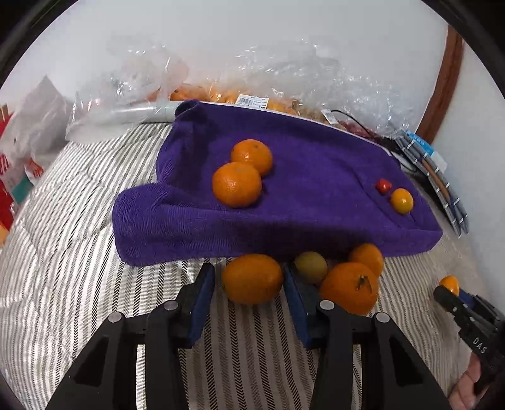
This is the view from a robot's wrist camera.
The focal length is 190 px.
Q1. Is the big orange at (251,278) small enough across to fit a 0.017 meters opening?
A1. No.

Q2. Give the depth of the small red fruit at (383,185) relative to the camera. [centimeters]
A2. 22 centimeters.

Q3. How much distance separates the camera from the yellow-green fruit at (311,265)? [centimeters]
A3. 12 centimeters.

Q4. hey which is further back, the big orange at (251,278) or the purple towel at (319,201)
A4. The purple towel.

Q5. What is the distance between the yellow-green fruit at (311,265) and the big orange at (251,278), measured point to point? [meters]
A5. 0.05 meters.

